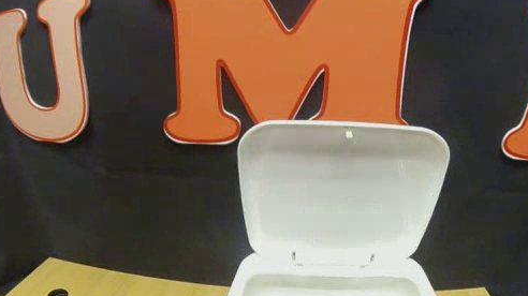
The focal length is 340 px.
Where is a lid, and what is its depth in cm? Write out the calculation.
Pixel: (341, 179)
Edge pixels: (241, 188), (437, 197)
Size in the image = √((437 - 241)² + (197 - 188)²) = 196 px
Real size ≈ 20.2 cm
Depth = focal length × real size / size in the image = 340 × 20.2 / 196 = 35.0 cm
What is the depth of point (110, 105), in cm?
45.5
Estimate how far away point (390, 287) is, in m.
0.369
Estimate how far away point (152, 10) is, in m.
0.377
